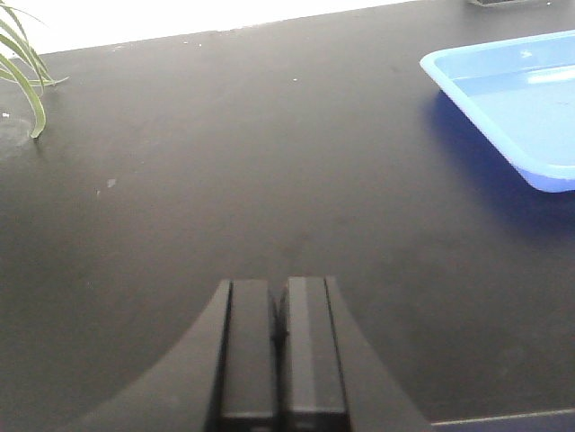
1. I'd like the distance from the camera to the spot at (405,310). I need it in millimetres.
Around 259 mm
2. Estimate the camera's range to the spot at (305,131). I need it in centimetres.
Around 45.5 cm
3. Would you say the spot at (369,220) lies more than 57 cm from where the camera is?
No
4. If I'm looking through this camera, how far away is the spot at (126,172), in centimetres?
Around 44.0 cm
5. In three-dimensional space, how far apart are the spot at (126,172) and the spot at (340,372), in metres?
Around 0.399 m
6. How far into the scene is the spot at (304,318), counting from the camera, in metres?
Around 0.094 m
